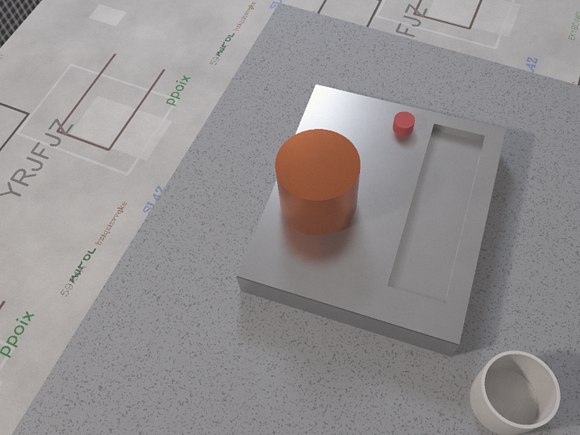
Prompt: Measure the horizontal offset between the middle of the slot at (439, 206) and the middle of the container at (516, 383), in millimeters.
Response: about 125 mm

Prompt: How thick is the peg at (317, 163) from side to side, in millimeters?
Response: about 52 mm

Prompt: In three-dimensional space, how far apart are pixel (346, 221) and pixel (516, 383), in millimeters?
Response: about 144 mm

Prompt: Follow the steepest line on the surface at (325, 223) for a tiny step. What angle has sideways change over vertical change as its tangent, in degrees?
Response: about 0°

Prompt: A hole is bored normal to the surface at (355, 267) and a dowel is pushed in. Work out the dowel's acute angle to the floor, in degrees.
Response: about 90°

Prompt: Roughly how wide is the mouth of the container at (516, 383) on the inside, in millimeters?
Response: about 39 mm

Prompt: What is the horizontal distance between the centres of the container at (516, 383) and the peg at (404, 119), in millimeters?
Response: about 193 mm

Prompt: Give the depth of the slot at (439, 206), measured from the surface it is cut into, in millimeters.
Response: about 8 mm

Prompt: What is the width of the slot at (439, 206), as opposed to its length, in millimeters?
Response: about 37 mm

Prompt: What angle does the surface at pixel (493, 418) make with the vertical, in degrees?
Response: about 0°

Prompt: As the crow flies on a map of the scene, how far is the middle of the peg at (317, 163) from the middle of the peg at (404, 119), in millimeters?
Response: about 86 mm

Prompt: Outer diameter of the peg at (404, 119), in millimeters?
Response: about 15 mm

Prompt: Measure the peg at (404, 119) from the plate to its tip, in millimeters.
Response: about 9 mm

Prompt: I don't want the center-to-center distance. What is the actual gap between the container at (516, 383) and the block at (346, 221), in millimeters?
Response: about 18 mm

